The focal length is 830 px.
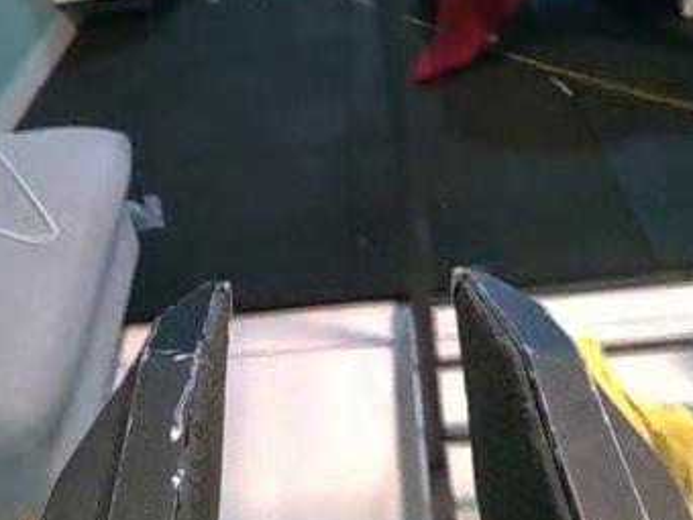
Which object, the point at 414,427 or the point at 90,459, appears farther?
the point at 414,427

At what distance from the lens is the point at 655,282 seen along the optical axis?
1046mm

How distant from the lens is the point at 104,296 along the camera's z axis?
89.9cm

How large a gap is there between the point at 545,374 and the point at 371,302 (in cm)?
101.0

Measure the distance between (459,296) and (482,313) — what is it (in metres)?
0.010

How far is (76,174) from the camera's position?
0.896 meters

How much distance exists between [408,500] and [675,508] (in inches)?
33.18

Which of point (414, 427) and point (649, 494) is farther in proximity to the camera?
point (414, 427)

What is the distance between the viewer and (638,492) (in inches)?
3.02

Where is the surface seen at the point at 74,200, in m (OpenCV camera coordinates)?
(-0.290, -0.063, 0.858)

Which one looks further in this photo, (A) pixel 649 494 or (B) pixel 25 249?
(B) pixel 25 249

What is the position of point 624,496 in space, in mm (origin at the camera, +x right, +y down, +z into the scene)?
(24, 20, 76)

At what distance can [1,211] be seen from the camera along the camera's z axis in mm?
849

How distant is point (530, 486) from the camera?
8.2 cm

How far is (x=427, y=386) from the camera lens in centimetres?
72.9

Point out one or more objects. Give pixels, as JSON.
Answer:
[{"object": "hanger", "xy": [5, 198]}]

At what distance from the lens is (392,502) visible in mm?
888
